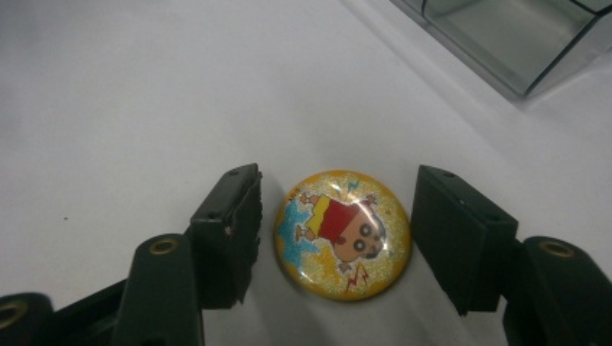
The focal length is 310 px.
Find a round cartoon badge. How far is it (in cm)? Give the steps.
Position in the image: (342, 228)
Edge pixels: (274, 234), (409, 234)
Apparent span = 409 - 274 = 135 px
Real span ≈ 4.4 cm
Distance = focal length · real span / apparent span = 310 · 4.4 / 135 = 10.1 cm
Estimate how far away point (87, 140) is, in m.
0.124
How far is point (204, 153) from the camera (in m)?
0.122
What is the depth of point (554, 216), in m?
0.111
